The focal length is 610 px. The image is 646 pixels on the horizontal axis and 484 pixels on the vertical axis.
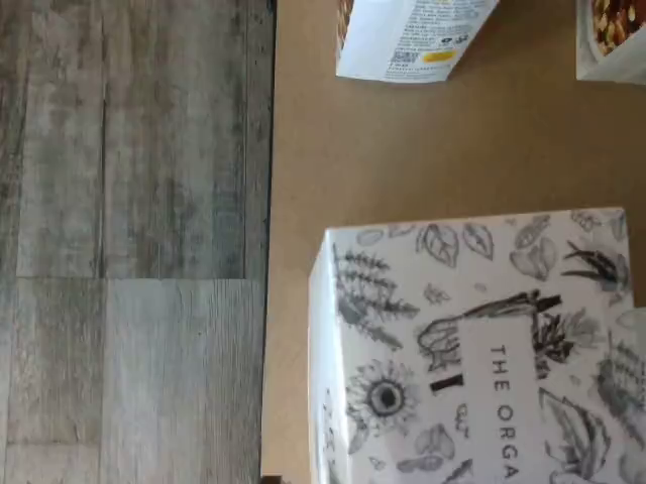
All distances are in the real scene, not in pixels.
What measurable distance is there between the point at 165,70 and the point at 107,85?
0.120 ft

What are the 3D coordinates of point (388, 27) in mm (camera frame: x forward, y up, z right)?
(256, 94, 24)

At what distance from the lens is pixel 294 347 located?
0.30 m

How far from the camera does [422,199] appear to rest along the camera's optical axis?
0.31 meters

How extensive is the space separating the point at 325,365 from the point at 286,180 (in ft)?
0.57

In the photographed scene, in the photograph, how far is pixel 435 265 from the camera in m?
0.12

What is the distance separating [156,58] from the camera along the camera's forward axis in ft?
1.27

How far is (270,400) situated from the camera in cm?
30.2

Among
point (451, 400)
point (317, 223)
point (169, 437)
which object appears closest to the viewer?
point (451, 400)

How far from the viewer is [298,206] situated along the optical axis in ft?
1.02

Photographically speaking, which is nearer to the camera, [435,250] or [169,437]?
[435,250]

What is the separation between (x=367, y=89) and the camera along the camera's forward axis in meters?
0.32

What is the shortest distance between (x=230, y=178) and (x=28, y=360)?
0.528 feet

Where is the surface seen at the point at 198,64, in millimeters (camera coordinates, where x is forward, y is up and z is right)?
(390, 121, -85)

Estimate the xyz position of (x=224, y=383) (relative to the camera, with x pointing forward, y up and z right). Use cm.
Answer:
(37.0, -7.9, -6.5)

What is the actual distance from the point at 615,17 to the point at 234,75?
8.71 inches

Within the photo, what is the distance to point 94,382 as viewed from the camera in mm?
364

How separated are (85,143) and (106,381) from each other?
0.479 feet

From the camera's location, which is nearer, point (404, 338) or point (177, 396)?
point (404, 338)

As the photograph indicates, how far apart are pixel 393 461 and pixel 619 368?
0.161 feet

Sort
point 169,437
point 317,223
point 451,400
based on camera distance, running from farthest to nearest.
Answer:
1. point 169,437
2. point 317,223
3. point 451,400

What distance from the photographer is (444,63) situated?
0.961 ft

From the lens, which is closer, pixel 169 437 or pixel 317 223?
pixel 317 223
